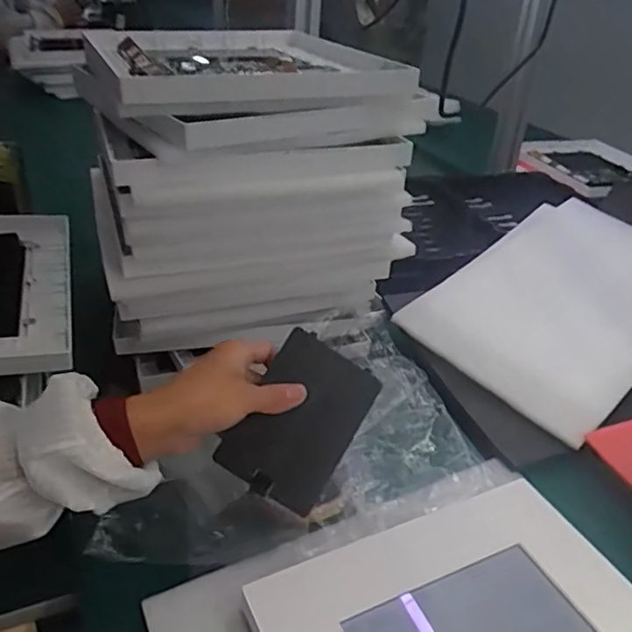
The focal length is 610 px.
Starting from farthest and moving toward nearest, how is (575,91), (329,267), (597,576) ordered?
(575,91) > (329,267) > (597,576)

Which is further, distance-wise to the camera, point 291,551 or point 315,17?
point 315,17

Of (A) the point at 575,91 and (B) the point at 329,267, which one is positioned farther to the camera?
(A) the point at 575,91

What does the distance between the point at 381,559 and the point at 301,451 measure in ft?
0.314

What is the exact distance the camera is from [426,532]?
0.467 m

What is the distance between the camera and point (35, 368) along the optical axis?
19.78 inches

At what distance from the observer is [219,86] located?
475 mm

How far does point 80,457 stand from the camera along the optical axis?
1.193 feet

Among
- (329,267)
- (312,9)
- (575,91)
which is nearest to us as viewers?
(329,267)

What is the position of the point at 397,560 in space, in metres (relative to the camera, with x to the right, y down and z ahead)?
(0.059, 0.176, 0.443)

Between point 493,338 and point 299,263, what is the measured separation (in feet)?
0.757

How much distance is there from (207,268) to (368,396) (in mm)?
184

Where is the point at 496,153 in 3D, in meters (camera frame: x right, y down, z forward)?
(0.345, -0.310, 1.173)

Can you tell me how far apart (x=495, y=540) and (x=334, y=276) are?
0.886 feet

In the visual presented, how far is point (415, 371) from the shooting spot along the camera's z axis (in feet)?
1.995

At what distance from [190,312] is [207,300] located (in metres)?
0.027

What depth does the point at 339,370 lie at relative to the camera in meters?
0.475

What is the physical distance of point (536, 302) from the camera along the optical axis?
706 mm

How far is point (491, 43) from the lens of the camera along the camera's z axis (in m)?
1.417

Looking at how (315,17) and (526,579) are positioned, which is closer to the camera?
(526,579)

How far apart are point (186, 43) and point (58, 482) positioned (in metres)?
0.564

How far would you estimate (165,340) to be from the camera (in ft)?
1.978

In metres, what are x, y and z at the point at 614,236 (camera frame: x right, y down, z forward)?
(0.386, -0.102, 0.795)
